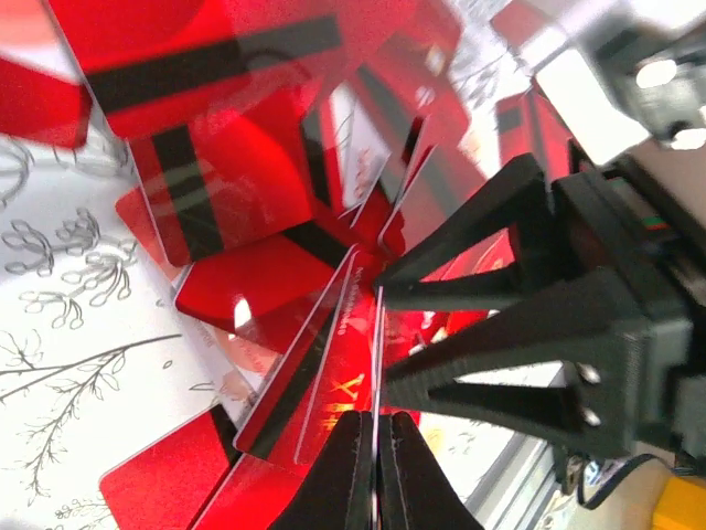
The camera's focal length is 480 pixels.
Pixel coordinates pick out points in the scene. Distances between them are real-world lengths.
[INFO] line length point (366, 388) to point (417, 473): 139 mm
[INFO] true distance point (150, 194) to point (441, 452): 212 mm
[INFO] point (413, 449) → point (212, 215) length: 97 mm
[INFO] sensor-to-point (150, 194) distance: 132 mm
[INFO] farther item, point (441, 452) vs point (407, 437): point (441, 452)
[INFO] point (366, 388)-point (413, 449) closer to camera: point (413, 449)
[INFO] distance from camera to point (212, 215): 144 mm
